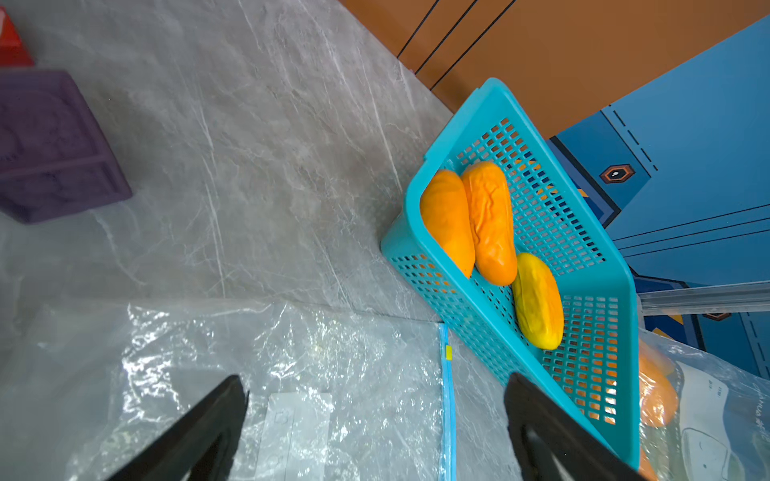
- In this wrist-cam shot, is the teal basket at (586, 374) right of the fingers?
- yes
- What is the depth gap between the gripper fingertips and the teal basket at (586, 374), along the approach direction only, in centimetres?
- 16.6 cm
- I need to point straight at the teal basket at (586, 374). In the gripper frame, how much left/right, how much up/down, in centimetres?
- 26.5 cm to the right, 21.2 cm down
